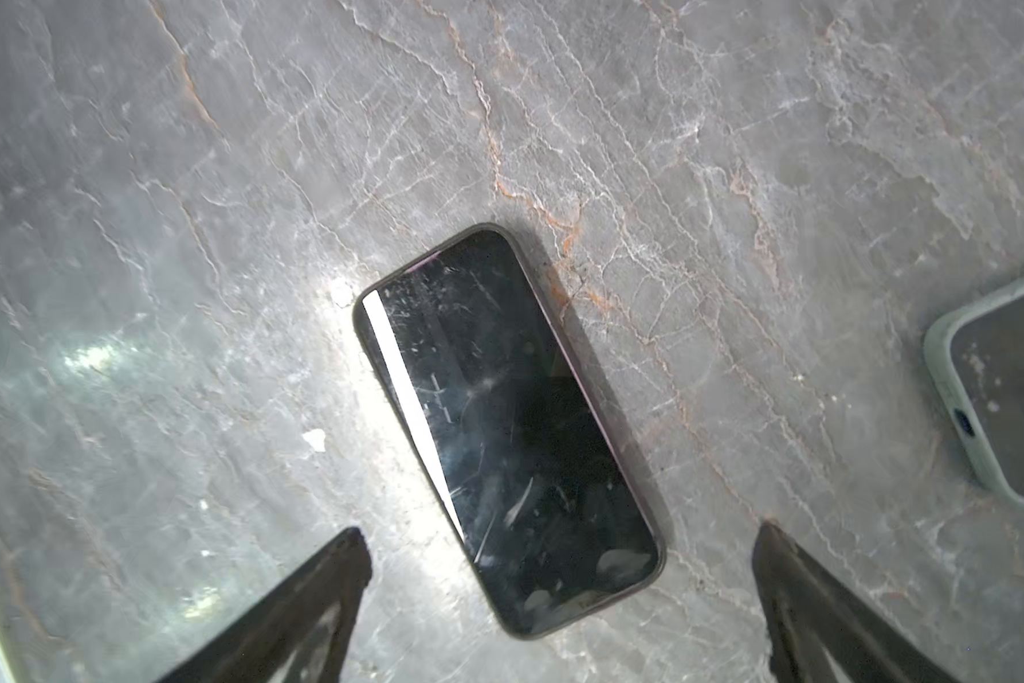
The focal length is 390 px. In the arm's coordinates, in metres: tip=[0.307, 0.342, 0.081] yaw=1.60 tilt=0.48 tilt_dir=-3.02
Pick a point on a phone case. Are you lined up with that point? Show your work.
Phone case: pixel (941, 332)
Where the gripper would land: (559, 463)
Error right in the picture ~ 0.148 m
Error up in the picture ~ 0.051 m
Picture right, in the arm's axes = (cos(yaw), sin(yaw)) = (cos(1.60), sin(1.60)) = (-0.029, 1.000)
Picture up, in the arm's axes = (-sin(yaw), cos(yaw)) = (-1.000, -0.029)
Move = error right * picture right + error up * picture up = 0.148 * (-0.029, 1.000) + 0.051 * (-1.000, -0.029) = (-0.055, 0.147) m
Goal = tip + move = (0.307, 0.342) + (-0.055, 0.147) = (0.252, 0.489) m
Length of the move = sqrt((-0.055)**2 + 0.147**2) = 0.157 m
Lined up (within 0.02 m)? 0.157 >= 0.02, so no
